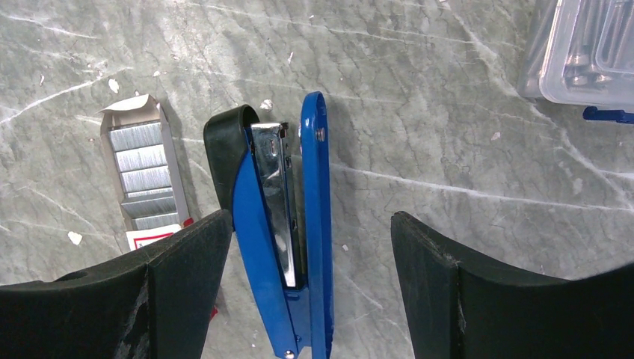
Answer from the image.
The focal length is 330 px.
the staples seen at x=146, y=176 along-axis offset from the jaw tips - 4.4 centimetres
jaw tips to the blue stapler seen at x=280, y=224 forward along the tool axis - 1.2 centimetres
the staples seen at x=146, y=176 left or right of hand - left
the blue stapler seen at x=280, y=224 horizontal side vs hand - left
